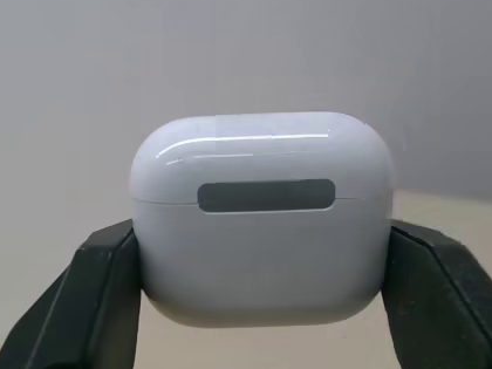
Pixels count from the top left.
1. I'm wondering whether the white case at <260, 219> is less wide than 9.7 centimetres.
yes
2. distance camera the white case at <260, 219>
8.3 centimetres
